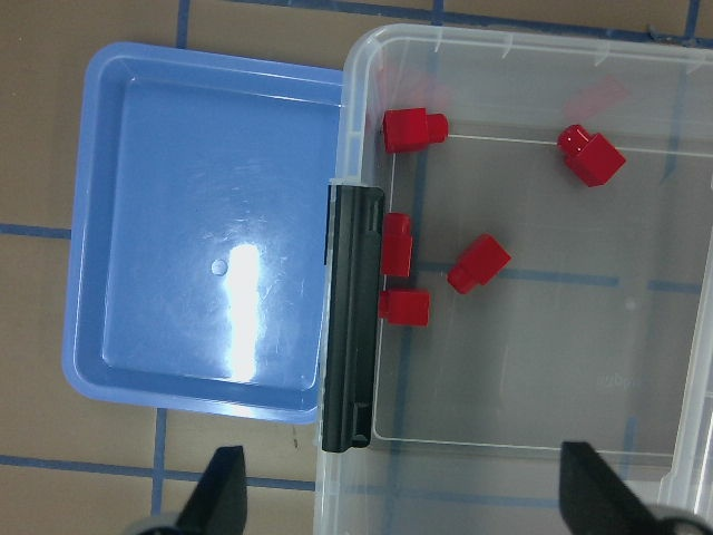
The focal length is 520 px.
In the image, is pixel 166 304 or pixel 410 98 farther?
pixel 166 304

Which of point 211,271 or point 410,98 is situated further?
point 211,271

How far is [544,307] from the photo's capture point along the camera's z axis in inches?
19.27

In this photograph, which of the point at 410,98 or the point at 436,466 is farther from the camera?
the point at 436,466

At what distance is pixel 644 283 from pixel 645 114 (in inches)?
6.21

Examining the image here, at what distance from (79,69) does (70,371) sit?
0.278 m

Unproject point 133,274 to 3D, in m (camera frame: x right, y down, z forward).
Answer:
(-0.216, 0.005, 0.492)

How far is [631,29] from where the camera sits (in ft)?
1.578

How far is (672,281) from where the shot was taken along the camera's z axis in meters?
0.488

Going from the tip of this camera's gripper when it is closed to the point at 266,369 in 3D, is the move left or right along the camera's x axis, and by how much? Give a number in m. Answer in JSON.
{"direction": "left", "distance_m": 0.102}

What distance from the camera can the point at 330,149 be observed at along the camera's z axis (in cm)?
48.4

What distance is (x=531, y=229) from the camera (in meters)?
0.483

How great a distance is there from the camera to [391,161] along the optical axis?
47.4 centimetres

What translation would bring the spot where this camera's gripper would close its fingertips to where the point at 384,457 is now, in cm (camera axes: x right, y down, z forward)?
(1.2, 12.4, 34.0)

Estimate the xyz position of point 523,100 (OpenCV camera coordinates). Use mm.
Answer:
(131, -135, 413)

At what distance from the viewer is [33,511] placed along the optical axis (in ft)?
1.694

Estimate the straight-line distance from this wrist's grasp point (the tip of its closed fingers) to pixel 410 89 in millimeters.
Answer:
315

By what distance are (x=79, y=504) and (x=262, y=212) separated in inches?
13.65

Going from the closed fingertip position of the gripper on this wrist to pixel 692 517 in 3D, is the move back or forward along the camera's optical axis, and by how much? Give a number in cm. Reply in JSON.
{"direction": "back", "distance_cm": 5.6}

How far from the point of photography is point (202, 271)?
0.493 meters

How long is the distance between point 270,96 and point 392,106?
0.386 ft

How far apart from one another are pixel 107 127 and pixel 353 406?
1.110 ft

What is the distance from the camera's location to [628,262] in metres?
0.486

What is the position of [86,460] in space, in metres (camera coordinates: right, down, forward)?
(-0.271, 0.190, 0.511)

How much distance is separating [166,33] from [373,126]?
237mm
